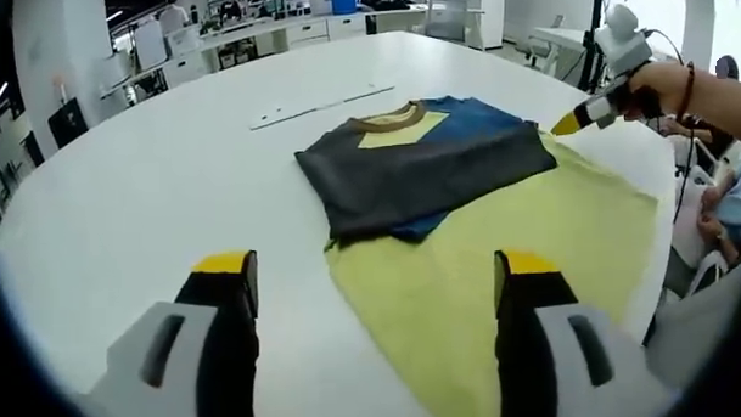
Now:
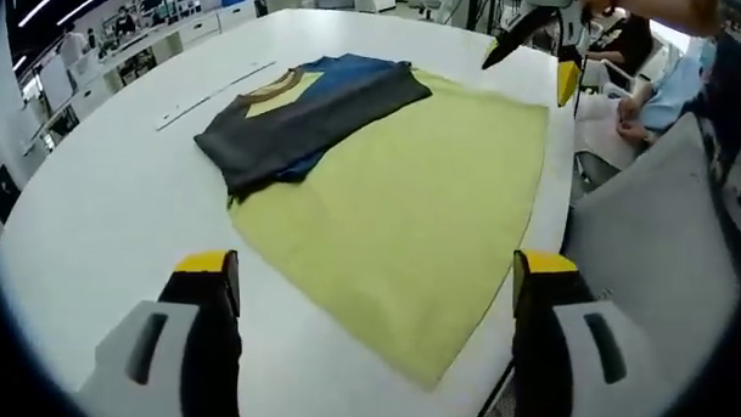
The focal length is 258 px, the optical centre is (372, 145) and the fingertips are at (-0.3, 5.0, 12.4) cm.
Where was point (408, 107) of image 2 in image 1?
[533, 178]
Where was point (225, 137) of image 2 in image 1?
[333, 165]
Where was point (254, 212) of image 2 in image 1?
[358, 265]
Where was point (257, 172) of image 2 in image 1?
[370, 219]
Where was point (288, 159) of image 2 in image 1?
[408, 214]
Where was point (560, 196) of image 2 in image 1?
[651, 302]
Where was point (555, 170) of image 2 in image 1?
[653, 273]
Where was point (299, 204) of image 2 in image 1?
[413, 271]
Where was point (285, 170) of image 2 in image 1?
[402, 227]
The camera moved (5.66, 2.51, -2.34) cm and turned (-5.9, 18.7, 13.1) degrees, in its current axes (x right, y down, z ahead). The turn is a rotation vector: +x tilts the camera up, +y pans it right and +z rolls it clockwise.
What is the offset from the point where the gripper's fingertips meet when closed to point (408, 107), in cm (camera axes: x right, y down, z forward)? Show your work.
Same point in image 1: (533, 178)
Lens distortion: too large to triangulate
Depth by eye: about 34.0 cm
Right of the camera = (x - centre x) * depth / focal length = (408 - 372) * 34.0 / 258 = 4.7 cm
Down from the camera = (y - centre y) * depth / focal length = (107 - 145) * 34.0 / 258 = -5.0 cm
From the fingertips = (right, down, depth) - fingertips = (4.7, -5.0, 34.0) - (-0.3, 5.0, 12.4) = (5.0, -10.0, 21.6) cm
Between the fingers? no
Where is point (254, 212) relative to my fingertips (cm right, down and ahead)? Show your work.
Same point in image 1: (358, 265)
Lens distortion: too large to triangulate
Depth by eye: about 22.0 cm
Right of the camera: about -11.2 cm
Down from the camera: about 6.3 cm
From the fingertips = (right, down, depth) - fingertips = (-11.2, 6.3, 22.0) - (-0.3, 5.0, 12.4) = (-10.9, 1.3, 9.6) cm
Between the fingers? no
